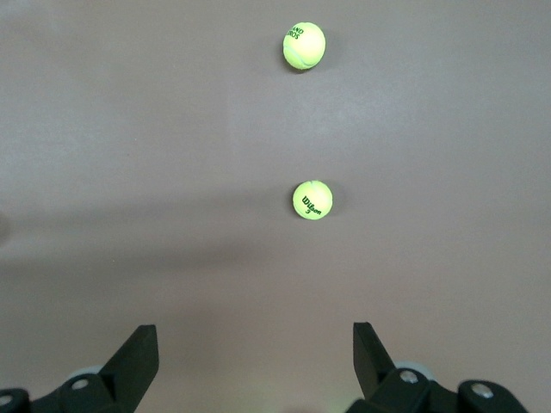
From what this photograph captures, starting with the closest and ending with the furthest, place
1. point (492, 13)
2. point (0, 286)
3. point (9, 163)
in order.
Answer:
point (492, 13) → point (9, 163) → point (0, 286)

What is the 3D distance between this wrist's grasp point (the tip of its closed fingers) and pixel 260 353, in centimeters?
56.7

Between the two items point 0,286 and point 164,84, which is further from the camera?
point 0,286

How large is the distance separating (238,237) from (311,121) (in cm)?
25.2

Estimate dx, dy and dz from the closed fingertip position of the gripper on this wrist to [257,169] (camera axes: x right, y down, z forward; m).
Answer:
(-0.025, -0.129, 0.443)

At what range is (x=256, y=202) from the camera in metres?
0.618

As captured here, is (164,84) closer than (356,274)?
Yes

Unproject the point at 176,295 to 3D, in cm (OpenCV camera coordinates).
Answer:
(-19.9, 17.3, 65.6)

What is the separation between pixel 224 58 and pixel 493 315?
70.6 centimetres

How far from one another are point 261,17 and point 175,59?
163 mm

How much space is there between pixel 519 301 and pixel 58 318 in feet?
3.023

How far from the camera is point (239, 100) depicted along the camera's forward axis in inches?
22.97

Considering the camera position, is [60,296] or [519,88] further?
[60,296]

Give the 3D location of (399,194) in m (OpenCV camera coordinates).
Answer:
(0.223, -0.025, 0.612)

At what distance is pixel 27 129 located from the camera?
0.596 meters

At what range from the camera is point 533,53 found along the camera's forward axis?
56.2 cm

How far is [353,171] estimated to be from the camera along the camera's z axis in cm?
60.5

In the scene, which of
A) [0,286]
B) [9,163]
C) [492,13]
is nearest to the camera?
[492,13]

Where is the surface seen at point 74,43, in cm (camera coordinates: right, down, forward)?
(-34.9, -28.3, 56.7)

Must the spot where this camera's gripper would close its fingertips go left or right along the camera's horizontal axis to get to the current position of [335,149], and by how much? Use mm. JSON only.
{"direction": "right", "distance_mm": 114}

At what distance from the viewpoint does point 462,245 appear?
2.063ft

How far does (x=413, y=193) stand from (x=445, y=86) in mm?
192

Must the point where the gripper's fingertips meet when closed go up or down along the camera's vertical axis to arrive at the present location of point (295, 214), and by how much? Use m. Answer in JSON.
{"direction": "up", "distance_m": 0.047}

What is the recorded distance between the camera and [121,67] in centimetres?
57.4

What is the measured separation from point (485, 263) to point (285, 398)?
19.20 inches

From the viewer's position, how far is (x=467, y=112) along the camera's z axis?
582 millimetres

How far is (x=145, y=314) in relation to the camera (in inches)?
26.14
